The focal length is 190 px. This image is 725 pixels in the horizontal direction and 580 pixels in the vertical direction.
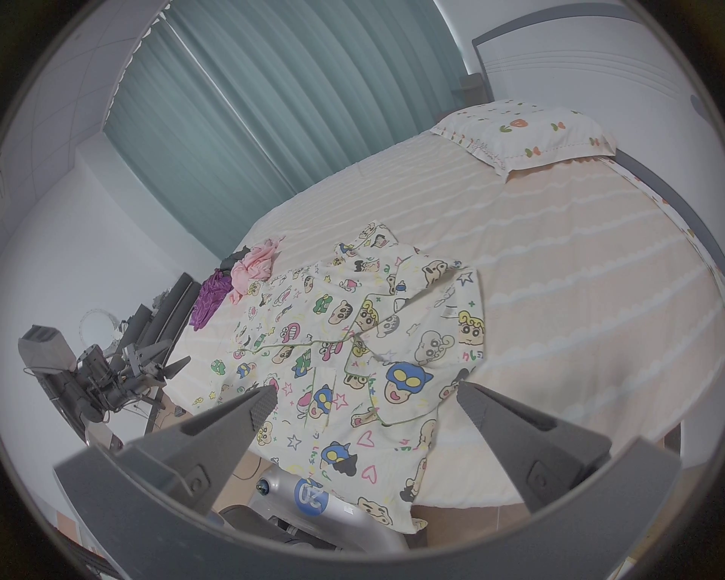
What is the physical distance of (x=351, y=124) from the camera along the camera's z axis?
117.7 centimetres

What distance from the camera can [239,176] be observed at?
1.514 meters

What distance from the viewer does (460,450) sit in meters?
0.152

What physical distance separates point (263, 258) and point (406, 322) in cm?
59.3

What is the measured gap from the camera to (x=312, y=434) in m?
0.229

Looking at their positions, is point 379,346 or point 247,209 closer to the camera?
point 379,346

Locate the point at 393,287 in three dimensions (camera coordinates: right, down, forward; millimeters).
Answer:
(50, -4, 312)

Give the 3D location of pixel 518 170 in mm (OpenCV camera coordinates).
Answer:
(382, -293, 350)

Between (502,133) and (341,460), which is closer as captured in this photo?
(341,460)

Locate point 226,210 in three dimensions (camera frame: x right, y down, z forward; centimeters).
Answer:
(-150.9, -88.9, 181.6)

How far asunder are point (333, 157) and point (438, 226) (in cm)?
143.0

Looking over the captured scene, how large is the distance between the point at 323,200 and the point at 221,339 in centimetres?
74.1

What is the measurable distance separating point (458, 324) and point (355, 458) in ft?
0.661

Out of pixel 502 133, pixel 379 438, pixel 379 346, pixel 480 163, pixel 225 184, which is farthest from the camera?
pixel 225 184

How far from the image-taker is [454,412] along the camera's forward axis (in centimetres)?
17.9

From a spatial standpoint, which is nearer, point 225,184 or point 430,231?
point 430,231

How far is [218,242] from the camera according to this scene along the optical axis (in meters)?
2.156

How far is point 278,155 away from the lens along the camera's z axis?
1358 millimetres

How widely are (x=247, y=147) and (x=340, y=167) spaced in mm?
848

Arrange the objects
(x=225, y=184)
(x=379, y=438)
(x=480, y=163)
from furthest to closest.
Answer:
(x=225, y=184) → (x=480, y=163) → (x=379, y=438)

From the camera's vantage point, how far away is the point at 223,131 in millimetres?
1156

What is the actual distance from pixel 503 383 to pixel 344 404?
0.196 metres

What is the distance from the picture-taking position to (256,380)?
1.119ft
